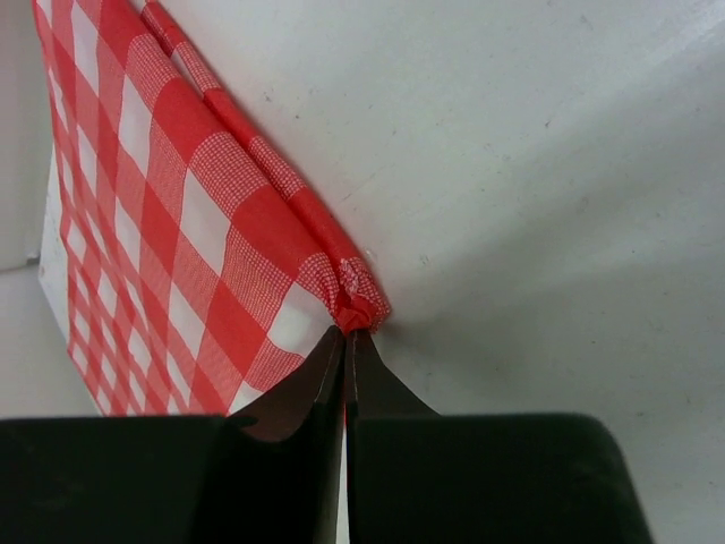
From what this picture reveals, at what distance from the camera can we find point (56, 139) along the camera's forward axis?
330mm

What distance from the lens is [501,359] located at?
0.12m

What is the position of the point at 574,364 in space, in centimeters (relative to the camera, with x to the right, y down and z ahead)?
(5.0, 2.1, 10.6)

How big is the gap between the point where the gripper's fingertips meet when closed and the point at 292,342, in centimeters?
2.7

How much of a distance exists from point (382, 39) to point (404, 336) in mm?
85

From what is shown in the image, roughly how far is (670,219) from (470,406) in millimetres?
74

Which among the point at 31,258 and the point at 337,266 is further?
the point at 31,258

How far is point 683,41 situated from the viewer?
75mm

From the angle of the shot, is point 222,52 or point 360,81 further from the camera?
point 222,52

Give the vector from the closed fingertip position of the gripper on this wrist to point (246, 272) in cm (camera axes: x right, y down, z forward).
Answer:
(-4.0, -2.0, 2.3)

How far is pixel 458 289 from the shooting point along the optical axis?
0.403ft

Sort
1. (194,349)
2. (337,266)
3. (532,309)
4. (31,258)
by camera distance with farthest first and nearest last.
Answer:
(31,258) > (194,349) > (337,266) > (532,309)

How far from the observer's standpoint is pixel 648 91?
0.08m

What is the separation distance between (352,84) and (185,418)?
11.4 cm

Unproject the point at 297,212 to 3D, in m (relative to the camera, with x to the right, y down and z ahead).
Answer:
(-0.023, -0.022, 0.155)

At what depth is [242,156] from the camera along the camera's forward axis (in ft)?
0.54

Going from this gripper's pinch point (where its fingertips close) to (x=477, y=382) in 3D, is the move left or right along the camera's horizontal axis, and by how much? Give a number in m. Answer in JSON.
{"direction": "right", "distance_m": 0.037}

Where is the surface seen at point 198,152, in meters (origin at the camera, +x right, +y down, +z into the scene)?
(-0.065, -0.048, 0.174)

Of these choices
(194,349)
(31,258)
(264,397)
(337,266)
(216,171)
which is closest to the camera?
(264,397)

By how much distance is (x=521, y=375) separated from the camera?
0.384ft

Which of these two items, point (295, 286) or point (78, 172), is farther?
point (78, 172)

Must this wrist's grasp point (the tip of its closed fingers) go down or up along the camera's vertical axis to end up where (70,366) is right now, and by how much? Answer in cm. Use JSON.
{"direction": "down", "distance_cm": 11.1}

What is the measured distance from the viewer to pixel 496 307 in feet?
0.38

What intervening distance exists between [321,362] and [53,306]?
23.59 inches

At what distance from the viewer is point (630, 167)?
0.282 ft

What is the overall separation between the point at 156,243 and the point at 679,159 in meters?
0.23

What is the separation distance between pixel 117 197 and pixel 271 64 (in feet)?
0.54
